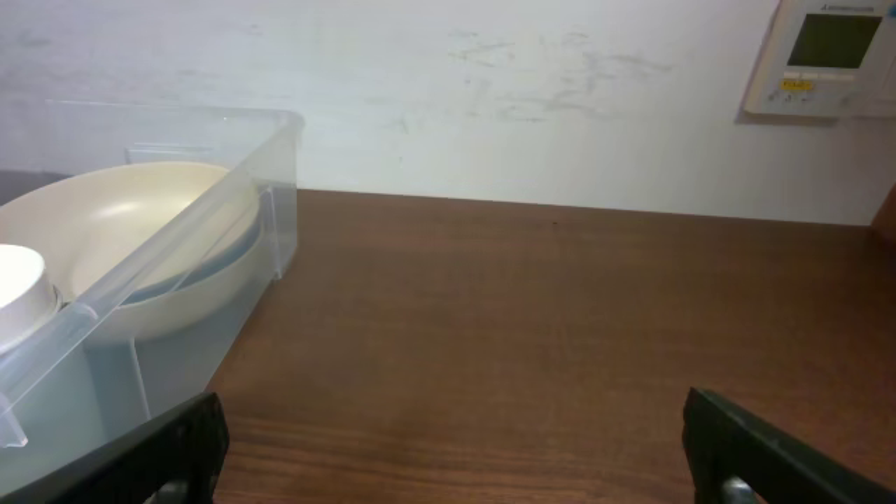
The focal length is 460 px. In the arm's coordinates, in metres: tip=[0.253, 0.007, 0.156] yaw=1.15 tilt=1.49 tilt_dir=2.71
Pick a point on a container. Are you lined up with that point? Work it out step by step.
Container: at (94, 377)
Going straight down, the gripper lands: below the image
Error right in the image ≈ -0.152 m
Error up in the image ≈ 0.081 m
Image right, in the arm's axes = (cos(yaw), sin(yaw)) = (cos(1.15), sin(1.15)) = (0.408, 0.913)
Image up, in the arm's axes = (-sin(yaw), cos(yaw)) = (-0.913, 0.408)
Move = error right · image right + error up · image up = -0.152 · (0.408, 0.913) + 0.081 · (-0.913, 0.408) = (-0.136, -0.106) m
New position = tip + move = (0.253, 0.007) + (-0.136, -0.106) = (0.117, -0.099) m
Distance to move = √((-0.136)² + (-0.106)²) = 0.172 m
Lined up (within 0.02 m)? 0.172 ≥ 0.02, so no
